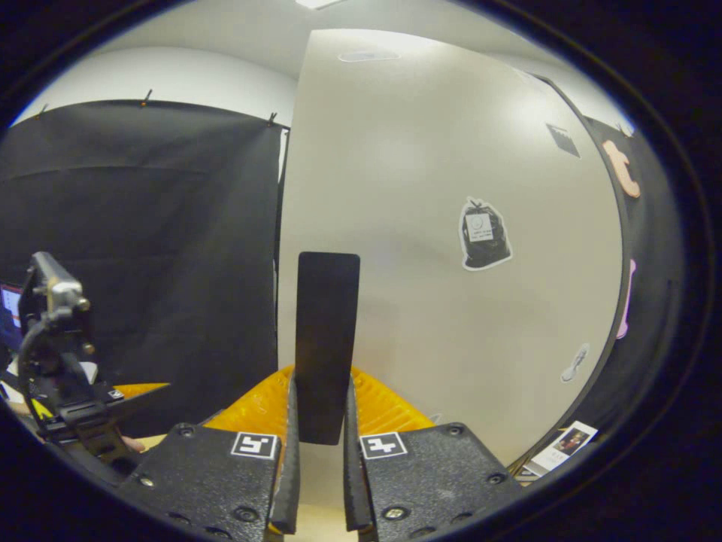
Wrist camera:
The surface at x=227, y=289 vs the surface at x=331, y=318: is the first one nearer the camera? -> No
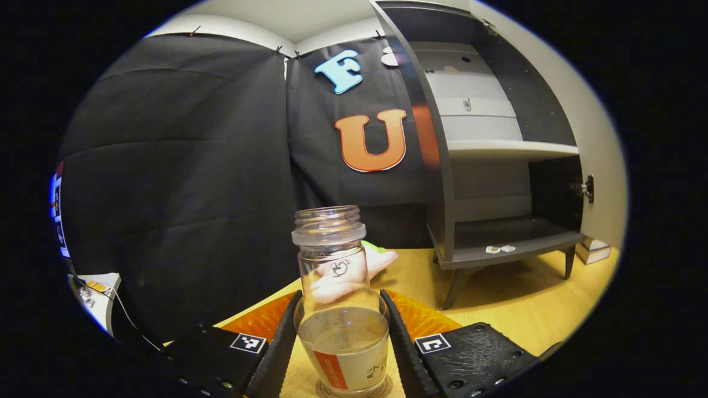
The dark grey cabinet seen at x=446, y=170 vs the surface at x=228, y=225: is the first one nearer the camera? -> Yes
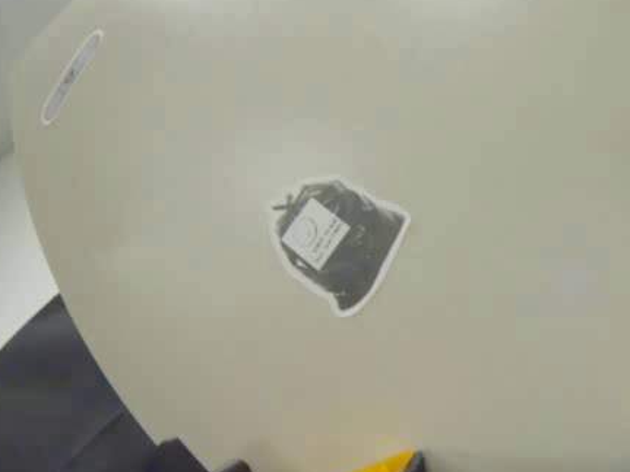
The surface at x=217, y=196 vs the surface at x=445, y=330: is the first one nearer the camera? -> No
